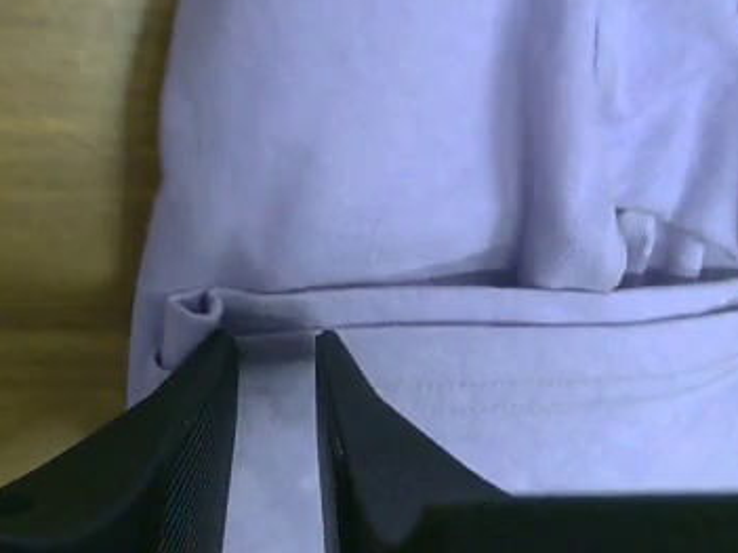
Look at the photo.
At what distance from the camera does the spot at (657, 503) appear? 35 millimetres.
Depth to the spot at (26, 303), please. 132 millimetres.
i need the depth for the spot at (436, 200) 164 millimetres.
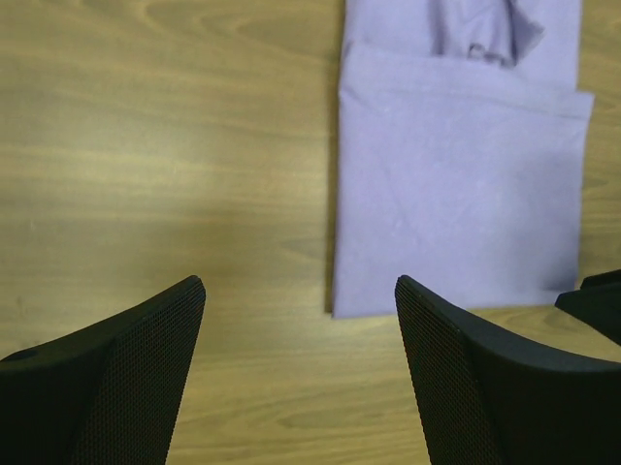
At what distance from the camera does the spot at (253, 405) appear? 279 millimetres.
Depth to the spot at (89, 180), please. 234 millimetres.
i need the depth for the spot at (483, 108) 310 millimetres.
